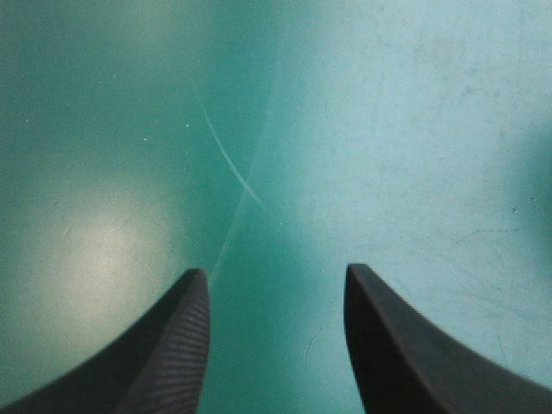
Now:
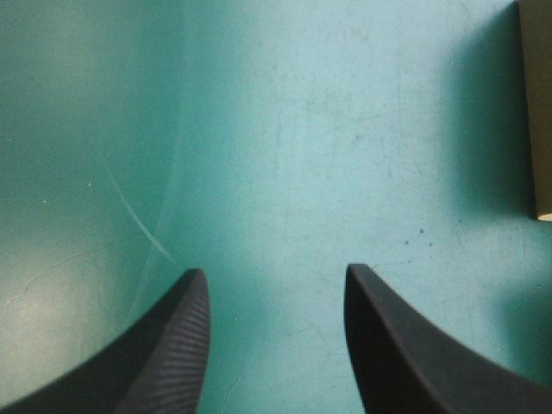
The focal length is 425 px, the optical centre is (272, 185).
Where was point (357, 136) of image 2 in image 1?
[468, 89]
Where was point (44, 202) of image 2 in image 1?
[141, 139]
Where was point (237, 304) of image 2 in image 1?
[325, 256]
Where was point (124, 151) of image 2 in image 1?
[219, 93]
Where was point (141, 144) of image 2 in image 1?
[236, 87]
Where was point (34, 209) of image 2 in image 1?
[131, 145]
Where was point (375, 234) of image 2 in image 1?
[479, 197]
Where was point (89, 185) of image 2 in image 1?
[184, 125]
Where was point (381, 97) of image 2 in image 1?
[499, 46]
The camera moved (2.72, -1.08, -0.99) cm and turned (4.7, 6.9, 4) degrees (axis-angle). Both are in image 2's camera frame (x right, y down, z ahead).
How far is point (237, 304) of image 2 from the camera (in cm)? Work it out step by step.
In image 1: (325, 256)
Lens distortion: small
Corrected for the turn = (325, 256) rotated by (-4.7, -6.9, -4) degrees = (280, 290)
Parallax in x = 280 − 237 = 43 px
Pixels from centre = 280 − 272 = 8 px
Depth = (focal length × move right − pixels from centre × move ahead) / parallax = (425 × 2.72 − 8 × (-0.99)) / 43 = (1156 − (-7.92)) / 43 = 1163.92 / 43 = 27.1 cm
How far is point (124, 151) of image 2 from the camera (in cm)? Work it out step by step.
In image 1: (219, 93)
Lens distortion: small
Corrected for the turn = (219, 93) rotated by (-4.7, -6.9, -4) degrees = (162, 133)
Parallax in x = 162 − 124 = 38 px
Pixels from centre = 162 − 272 = -110 px
Depth = (focal length × move right − pixels from centre × move ahead) / parallax = (425 × 2.72 − (-110) × (-0.99)) / 38 = (1156 − 108.9) / 38 = 1047.1 / 38 = 27.6 cm
